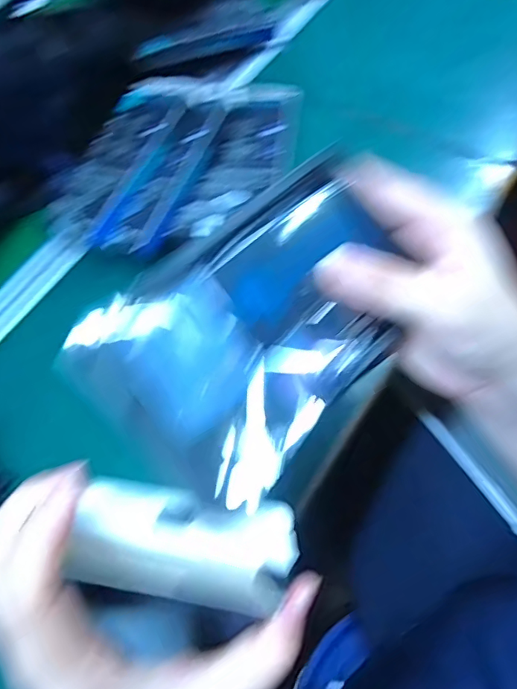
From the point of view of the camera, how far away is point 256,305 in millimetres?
222

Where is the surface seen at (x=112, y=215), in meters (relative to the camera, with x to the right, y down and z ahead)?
(-0.128, -0.113, 0.430)

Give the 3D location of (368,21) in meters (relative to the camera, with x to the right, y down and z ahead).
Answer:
(0.127, -0.374, 0.568)

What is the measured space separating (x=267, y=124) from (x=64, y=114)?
21.4 cm

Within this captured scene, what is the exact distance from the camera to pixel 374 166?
0.25 metres

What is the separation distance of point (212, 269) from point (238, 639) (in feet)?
0.48

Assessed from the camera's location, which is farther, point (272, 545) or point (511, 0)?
point (511, 0)

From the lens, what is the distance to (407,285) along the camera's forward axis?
225mm

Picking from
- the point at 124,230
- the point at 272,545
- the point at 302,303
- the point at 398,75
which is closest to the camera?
the point at 272,545

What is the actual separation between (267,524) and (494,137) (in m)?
0.44

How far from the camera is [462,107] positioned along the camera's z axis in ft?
1.62

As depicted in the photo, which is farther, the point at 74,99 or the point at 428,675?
the point at 74,99

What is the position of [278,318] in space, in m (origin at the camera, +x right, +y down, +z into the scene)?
(0.009, -0.012, 0.225)

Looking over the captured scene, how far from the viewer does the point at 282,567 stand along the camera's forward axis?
0.18m

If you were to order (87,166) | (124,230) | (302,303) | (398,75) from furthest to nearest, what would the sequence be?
(398,75) > (87,166) > (124,230) > (302,303)

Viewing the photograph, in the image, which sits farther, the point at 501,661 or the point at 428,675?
the point at 428,675

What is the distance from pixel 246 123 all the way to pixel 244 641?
43.1 cm

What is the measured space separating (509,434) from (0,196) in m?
0.47

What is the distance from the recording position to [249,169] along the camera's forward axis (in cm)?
45.0

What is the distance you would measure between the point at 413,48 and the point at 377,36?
4.4 centimetres

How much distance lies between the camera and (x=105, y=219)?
43.0cm

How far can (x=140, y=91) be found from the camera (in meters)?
0.49

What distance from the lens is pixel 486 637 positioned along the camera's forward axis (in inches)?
10.14
